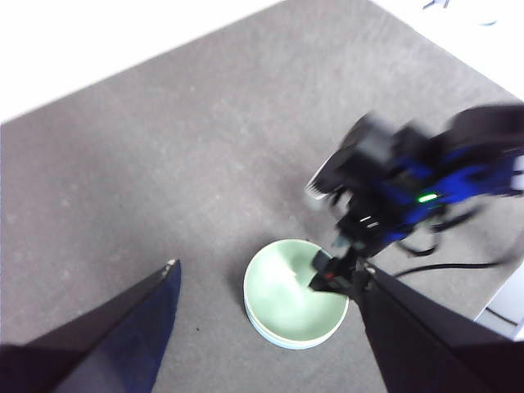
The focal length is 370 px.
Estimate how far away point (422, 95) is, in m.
0.828
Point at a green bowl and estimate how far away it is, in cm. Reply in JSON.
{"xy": [297, 317], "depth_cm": 53.1}
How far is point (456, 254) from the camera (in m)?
0.621
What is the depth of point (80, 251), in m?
0.570
